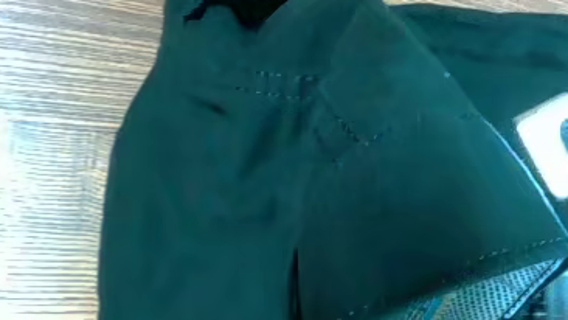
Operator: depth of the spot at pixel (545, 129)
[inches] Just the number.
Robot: 7.1
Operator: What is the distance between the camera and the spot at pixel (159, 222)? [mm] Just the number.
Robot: 245
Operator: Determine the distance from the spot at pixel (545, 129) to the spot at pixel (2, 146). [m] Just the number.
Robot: 0.231
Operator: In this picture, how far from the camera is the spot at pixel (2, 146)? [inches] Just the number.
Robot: 9.3
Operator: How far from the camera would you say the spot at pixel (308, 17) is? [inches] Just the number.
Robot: 10.2
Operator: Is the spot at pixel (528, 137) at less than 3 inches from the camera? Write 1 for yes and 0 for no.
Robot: 0
